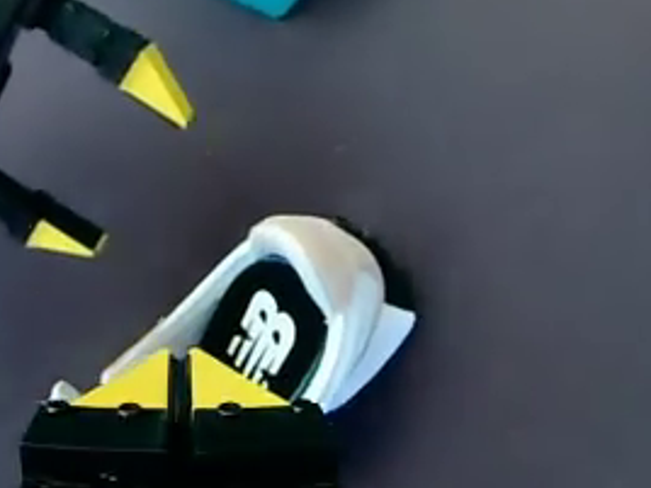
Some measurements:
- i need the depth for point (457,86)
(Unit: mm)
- About 338 millimetres
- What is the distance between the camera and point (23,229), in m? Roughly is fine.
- About 0.23 metres
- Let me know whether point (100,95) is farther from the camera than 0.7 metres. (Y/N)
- N
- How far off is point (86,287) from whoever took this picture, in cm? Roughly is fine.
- About 37 centimetres
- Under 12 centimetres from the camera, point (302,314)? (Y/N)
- N
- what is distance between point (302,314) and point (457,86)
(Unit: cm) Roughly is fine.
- About 20 centimetres
